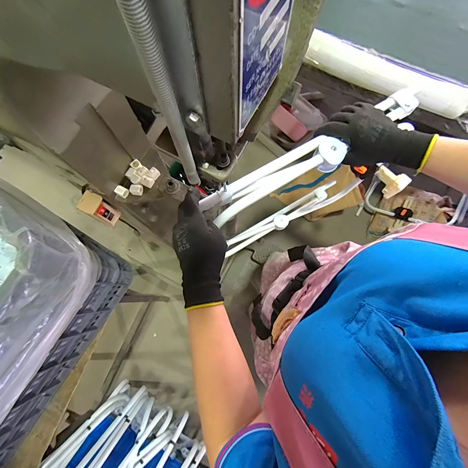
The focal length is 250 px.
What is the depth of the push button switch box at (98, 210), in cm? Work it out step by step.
Edge pixels: (80, 198), (119, 218)
Actual size ≈ 10.8 cm
Size in pixels = √((119 - 80)² + (218 - 198)²) = 44 px
Distance = focal length · actual size / size in pixels = 250 · 10.8 / 44 = 61.4 cm
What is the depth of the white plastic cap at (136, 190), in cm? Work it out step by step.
Edge pixels: (129, 190), (143, 190)
Actual size ≈ 3.2 cm
Size in pixels = 143 - 129 = 14 px
Distance = focal length · actual size / size in pixels = 250 · 3.2 / 14 = 57.1 cm
